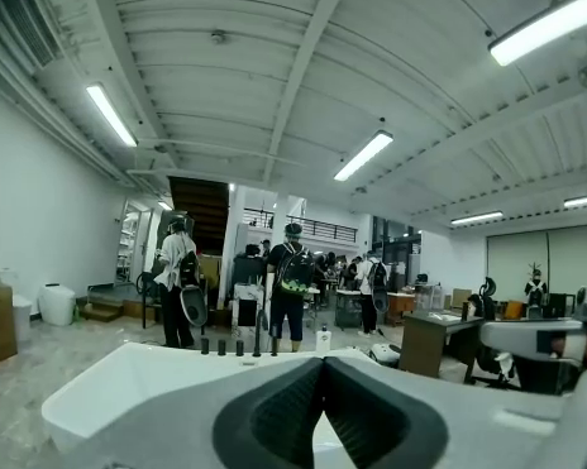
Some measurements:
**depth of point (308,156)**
9.4 ft.

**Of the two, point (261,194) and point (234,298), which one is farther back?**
Point (261,194).

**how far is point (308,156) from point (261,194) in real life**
6.4 ft.

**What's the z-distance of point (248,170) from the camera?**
11.3 ft.

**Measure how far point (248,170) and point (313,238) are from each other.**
6.7 ft.

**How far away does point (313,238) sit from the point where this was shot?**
14.6 ft.

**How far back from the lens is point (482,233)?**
11.8 ft.

